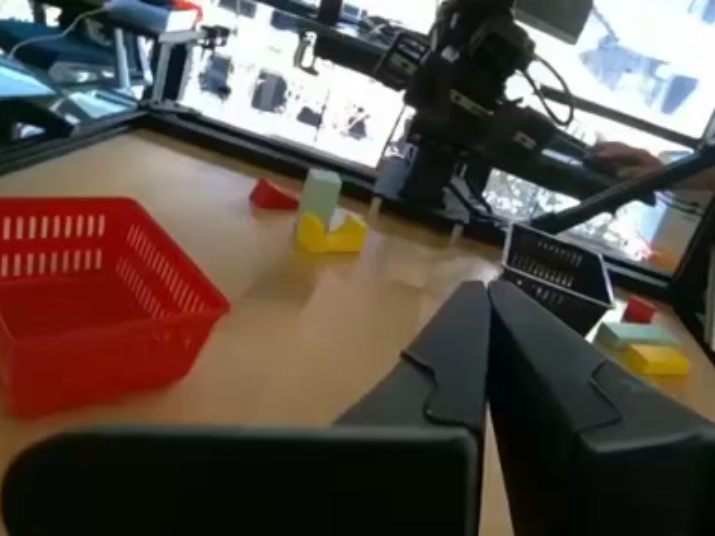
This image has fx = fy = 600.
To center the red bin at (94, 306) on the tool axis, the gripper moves 9 in to the left and 6 in down.
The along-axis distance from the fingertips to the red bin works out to 10 in.
